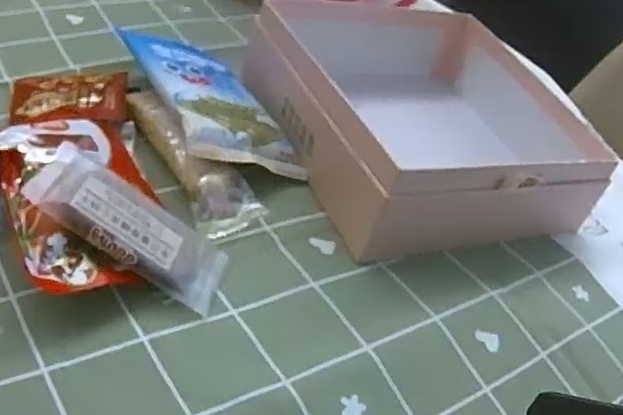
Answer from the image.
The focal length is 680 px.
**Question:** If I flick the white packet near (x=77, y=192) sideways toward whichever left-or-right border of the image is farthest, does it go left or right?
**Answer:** Right.

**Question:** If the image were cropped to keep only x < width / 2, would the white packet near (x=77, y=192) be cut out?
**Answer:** No.

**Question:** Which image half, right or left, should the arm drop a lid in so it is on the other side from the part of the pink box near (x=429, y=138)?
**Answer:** Left.

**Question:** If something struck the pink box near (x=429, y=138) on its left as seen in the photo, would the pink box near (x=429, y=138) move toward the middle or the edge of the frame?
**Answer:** The edge.

